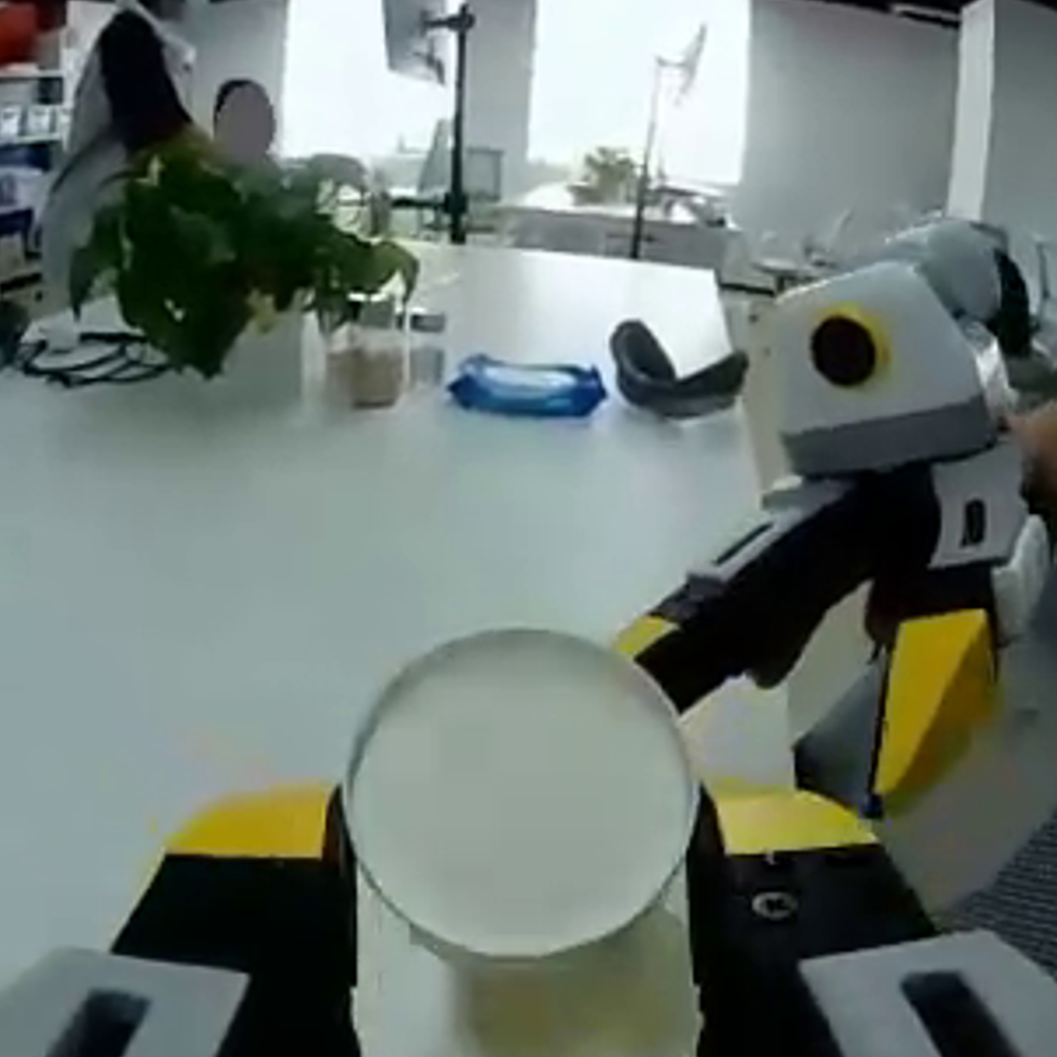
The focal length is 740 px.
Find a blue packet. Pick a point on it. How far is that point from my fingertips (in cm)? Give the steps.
Where the fingertips would meet: at (497, 722), depth ≈ 12.4 cm
Blue packet: at (488, 386), depth ≈ 84.7 cm
Ahead = object depth - fingertip depth = 84.7 - 12.4 = 72.3 cm
Right of the fingertips ≈ -2.4 cm
Down from the fingertips ≈ -10.8 cm
Distance = √(ahead² + right² + down²) = √(72.3² + (-2.4)² + (-10.8)²) = 73.1 cm
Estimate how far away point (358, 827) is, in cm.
9.2
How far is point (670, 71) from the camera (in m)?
2.83
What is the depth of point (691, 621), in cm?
21.9
